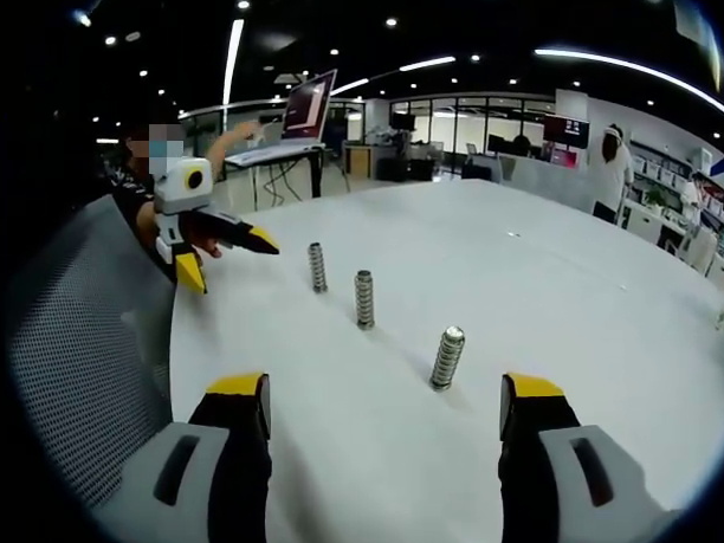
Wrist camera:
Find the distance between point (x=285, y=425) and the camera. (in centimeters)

14.8cm.

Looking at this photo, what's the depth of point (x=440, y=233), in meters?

0.454m.

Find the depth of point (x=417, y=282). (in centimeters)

30.9cm.

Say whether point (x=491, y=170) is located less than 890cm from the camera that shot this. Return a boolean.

True

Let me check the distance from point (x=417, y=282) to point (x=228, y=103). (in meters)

6.551m.

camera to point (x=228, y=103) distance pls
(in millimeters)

4339mm.

